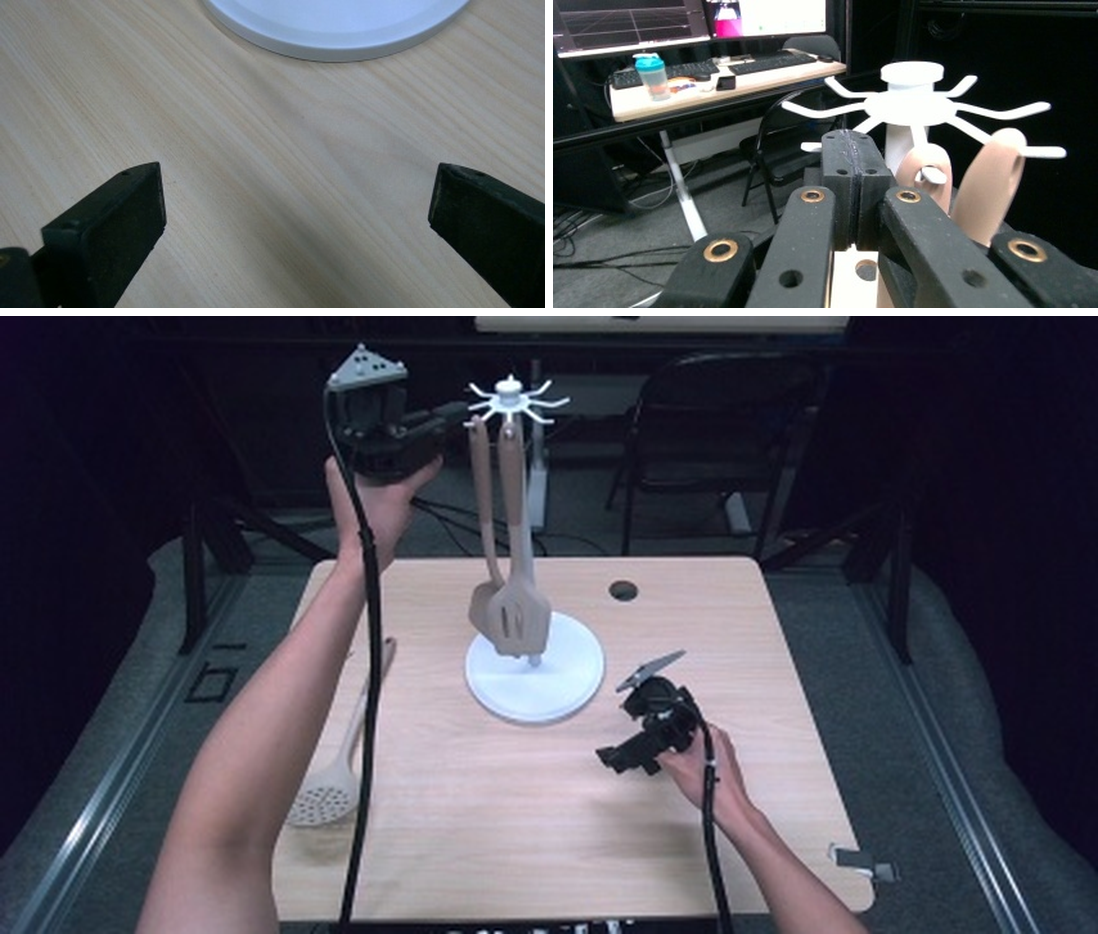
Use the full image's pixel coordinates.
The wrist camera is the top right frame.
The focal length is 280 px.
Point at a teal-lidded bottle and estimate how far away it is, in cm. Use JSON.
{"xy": [654, 76], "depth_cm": 98.9}
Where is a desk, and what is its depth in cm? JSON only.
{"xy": [713, 79], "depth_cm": 124.2}
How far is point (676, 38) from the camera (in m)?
1.311
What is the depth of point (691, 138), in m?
1.560
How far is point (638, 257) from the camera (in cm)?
134.6
